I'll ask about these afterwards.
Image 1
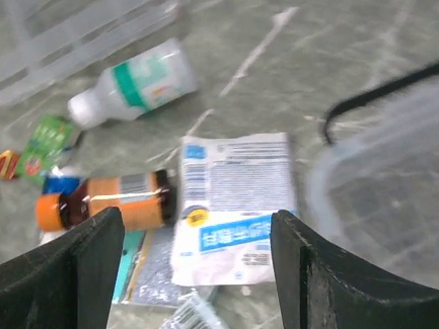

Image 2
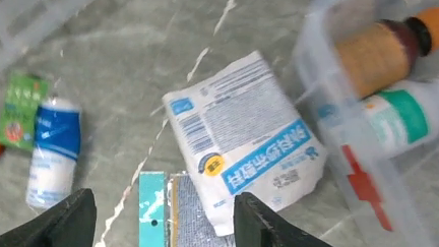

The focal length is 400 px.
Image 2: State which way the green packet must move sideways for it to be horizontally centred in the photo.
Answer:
Right.
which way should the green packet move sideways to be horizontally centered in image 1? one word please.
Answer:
Right.
